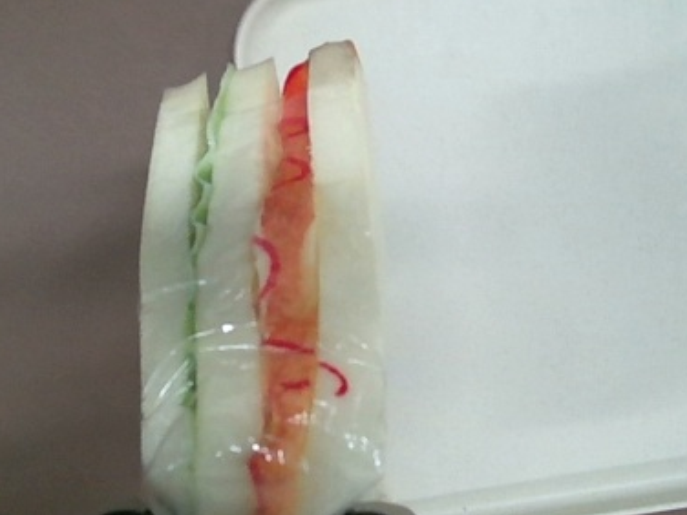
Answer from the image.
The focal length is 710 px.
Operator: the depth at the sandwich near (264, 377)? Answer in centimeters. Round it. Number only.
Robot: 12
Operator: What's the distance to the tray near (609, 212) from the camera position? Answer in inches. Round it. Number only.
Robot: 13
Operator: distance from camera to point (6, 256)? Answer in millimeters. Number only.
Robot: 332
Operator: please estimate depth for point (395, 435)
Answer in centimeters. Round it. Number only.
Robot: 34
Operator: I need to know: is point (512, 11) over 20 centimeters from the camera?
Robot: Yes
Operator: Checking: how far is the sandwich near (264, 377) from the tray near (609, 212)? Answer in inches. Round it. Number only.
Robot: 10
